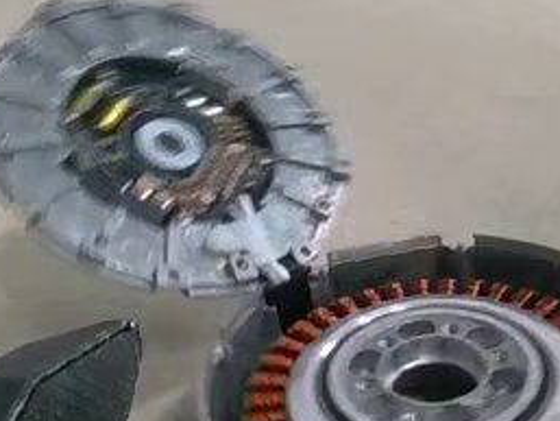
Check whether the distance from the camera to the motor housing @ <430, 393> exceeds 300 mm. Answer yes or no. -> no
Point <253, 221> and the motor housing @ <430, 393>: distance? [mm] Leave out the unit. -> 54
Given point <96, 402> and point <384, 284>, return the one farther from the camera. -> point <384, 284>
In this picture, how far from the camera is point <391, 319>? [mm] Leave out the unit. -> 181
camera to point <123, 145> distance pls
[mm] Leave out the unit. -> 187
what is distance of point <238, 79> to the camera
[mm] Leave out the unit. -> 201
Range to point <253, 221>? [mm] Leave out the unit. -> 190
